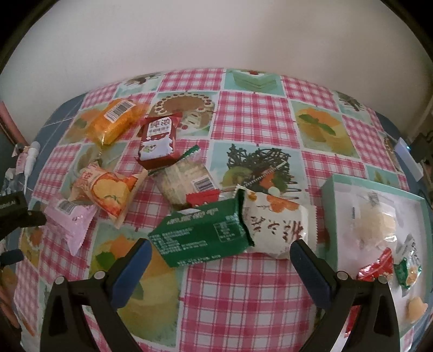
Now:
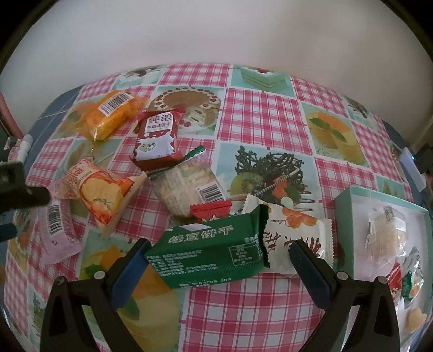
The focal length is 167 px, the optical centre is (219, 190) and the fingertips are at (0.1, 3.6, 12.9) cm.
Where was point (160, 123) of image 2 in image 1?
[160, 127]
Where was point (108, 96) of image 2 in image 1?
[113, 105]
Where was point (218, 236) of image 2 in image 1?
[206, 216]
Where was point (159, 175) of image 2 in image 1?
[160, 172]
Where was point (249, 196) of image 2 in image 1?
[238, 186]
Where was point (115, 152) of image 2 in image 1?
[121, 154]
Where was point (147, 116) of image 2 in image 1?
[149, 121]
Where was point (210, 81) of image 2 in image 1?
[205, 86]
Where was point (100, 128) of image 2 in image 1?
[107, 134]
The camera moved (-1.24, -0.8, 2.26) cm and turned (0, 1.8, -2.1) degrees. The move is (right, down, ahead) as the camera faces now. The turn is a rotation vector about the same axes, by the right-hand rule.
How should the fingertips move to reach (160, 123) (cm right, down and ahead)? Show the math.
In image 1: (160, 127)
Lens distortion: too large to triangulate
Depth ≈ 16.2 cm
Right of the camera ≈ -6.4 cm
Down from the camera ≈ -7.3 cm
From the fingertips = (right, down, depth) - fingertips = (-6.4, -7.3, 16.2) - (0.1, 3.6, 12.9) = (-6.5, -10.9, 3.3) cm
Is that point where the fingertips would close? no
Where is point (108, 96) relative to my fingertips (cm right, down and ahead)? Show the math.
In image 1: (113, 105)
Lens distortion: too large to triangulate
Depth ≈ 16.5 cm
Right of the camera ≈ -15.3 cm
Down from the camera ≈ -13.0 cm
From the fingertips = (right, down, depth) - fingertips = (-15.3, -13.0, 16.5) - (0.1, 3.6, 12.9) = (-15.4, -16.6, 3.6) cm
Is that point where the fingertips would close? no
